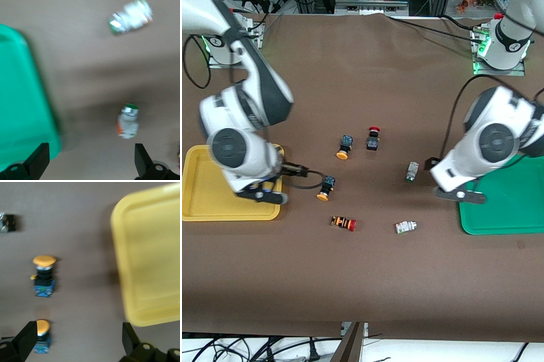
At what distance from the camera does the point at column 92, row 26 appear?
(A) 11.5 cm
(B) 5.3 cm
(C) 55.2 cm
(D) 25.2 cm

D

At what distance from the camera does the green tray @ column 7, row 98 appear?
(A) 44.9 cm
(B) 19.4 cm
(C) 12.7 cm
(D) 29.5 cm

D

At what distance from the camera does the point at column 85, row 6 appear?
(A) 113.6 cm
(B) 40.6 cm
(C) 67.9 cm
(D) 24.3 cm

D

At what distance from the camera does the point at column 57, row 98 appear?
(A) 15.3 cm
(B) 4.1 cm
(C) 7.9 cm
(D) 29.7 cm

D

